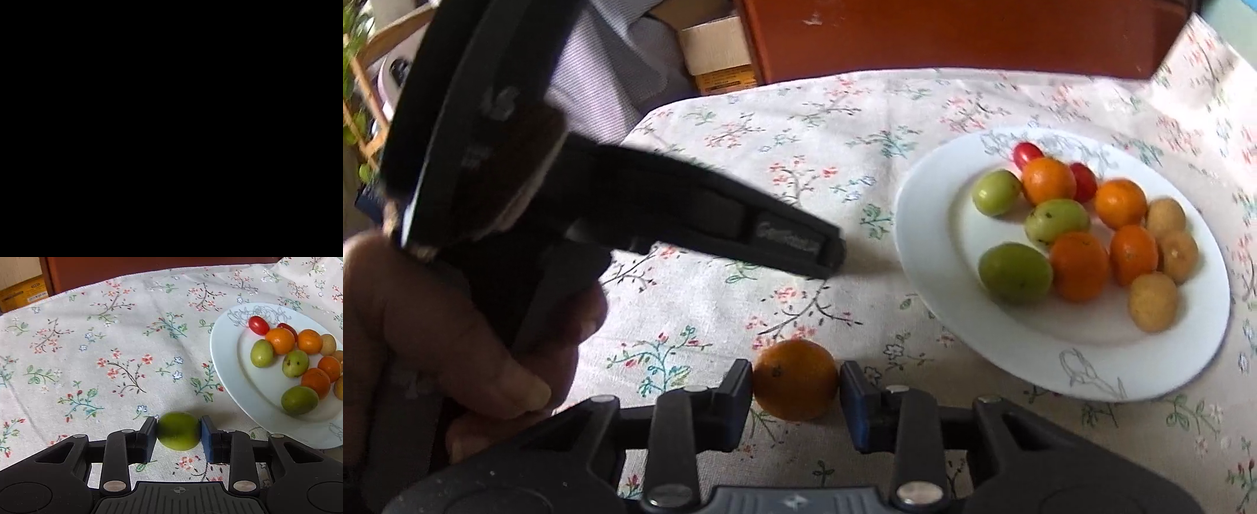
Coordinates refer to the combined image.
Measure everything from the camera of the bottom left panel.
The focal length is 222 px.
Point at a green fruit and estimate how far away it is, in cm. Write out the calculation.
Position in the image: (178, 431)
Edge pixels: (177, 451), (179, 411)
Size in pixels = √((179 - 177)² + (451 - 411)²) = 40 px
Real size ≈ 2.7 cm
Distance = focal length × real size / size in pixels = 222 × 2.7 / 40 = 15.0 cm
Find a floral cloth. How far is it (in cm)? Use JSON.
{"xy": [109, 353], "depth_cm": 22.0}
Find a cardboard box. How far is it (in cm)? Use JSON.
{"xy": [14, 276], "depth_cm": 30.0}
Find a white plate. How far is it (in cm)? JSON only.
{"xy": [227, 353], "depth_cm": 21.5}
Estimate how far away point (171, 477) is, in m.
0.150
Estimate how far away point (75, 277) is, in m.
0.261
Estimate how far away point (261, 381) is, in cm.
20.7
